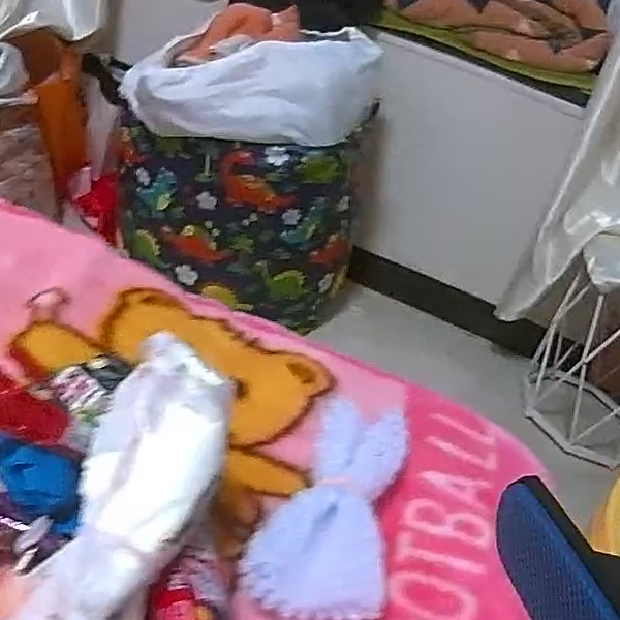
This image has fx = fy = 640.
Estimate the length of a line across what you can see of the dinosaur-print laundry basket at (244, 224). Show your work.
Physical size ≈ 50.3 cm
Edges: (119, 221), (355, 224)
Size in pixels = √((355 − 119)² + (224 − 221)²) = 236 px
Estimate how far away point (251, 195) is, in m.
1.162
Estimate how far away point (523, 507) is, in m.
0.098
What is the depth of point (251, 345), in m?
0.426
